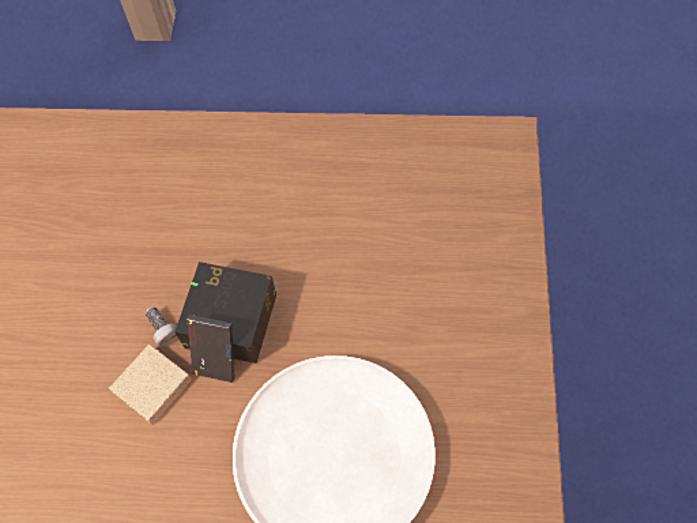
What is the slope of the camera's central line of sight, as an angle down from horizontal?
63°.

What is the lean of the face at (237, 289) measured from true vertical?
90°.

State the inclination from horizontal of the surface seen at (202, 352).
67°.

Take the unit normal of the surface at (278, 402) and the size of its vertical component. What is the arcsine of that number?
70°.

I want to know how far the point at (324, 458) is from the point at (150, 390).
21.5 centimetres.

